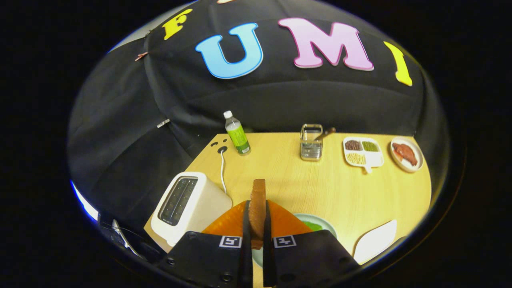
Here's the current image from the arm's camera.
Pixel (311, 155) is 25 millimeters above the table.
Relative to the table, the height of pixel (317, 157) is 20 millimeters.
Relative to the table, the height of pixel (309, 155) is 24 millimeters.
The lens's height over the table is 347 millimeters.
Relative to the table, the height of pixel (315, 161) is 0 millimeters.
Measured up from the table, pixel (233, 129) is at 149 millimeters.
